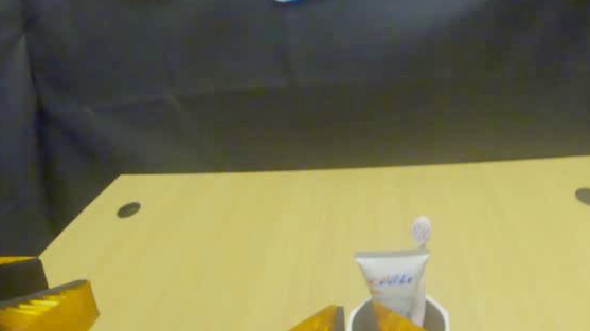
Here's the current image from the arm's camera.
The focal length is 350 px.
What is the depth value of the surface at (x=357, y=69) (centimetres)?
55.0 cm.
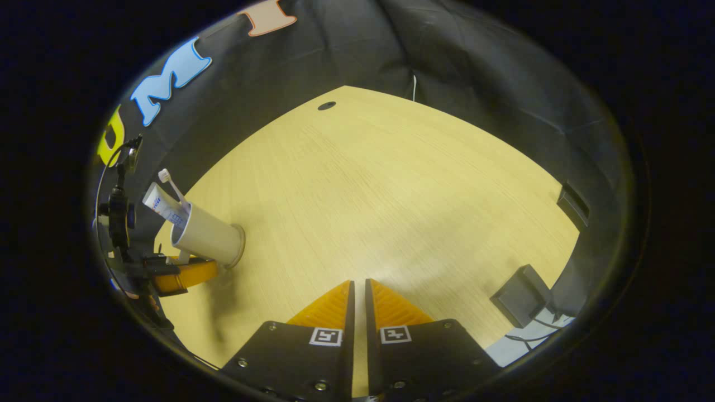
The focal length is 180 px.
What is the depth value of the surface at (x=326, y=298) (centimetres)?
11.4 cm.
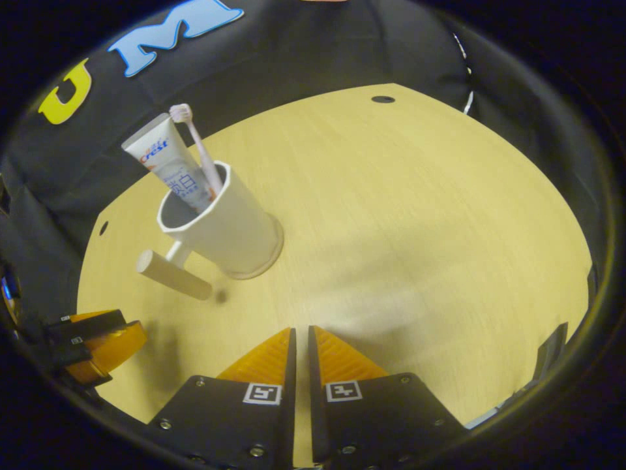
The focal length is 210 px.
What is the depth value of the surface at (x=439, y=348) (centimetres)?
13.7 cm.
